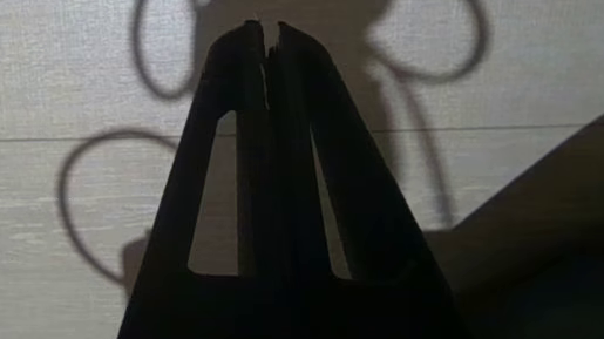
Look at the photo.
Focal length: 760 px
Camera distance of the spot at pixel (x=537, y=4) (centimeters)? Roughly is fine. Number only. 47
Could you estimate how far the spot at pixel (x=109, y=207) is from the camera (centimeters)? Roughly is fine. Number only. 50
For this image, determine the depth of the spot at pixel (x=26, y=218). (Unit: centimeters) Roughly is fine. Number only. 50
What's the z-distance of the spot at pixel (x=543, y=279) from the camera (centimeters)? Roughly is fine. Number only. 54
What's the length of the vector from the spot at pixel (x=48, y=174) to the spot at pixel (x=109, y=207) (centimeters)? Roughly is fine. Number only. 5
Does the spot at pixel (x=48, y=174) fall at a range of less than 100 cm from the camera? Yes.
